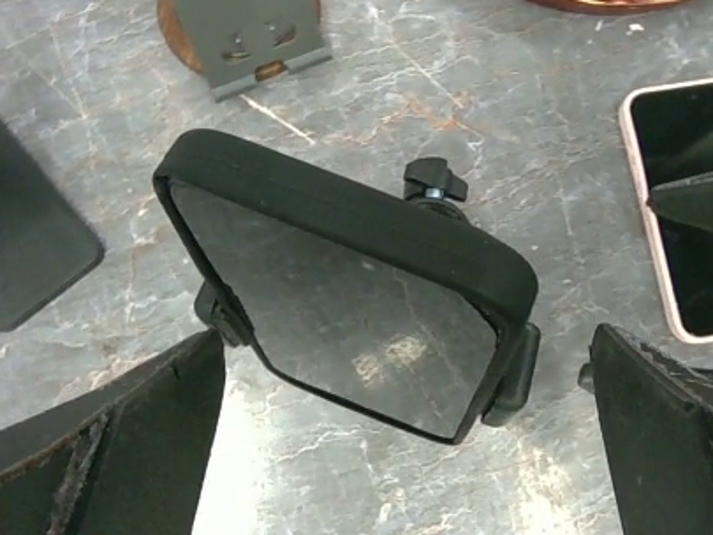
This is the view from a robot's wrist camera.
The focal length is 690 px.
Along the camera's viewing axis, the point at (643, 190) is 38 cm out.
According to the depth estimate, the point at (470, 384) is 16 cm from the camera.
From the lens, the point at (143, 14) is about 41 cm away.
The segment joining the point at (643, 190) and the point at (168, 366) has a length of 33 cm.
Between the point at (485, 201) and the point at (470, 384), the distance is 24 cm.
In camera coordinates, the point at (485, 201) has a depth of 39 cm.
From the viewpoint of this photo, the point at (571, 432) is 36 cm away.
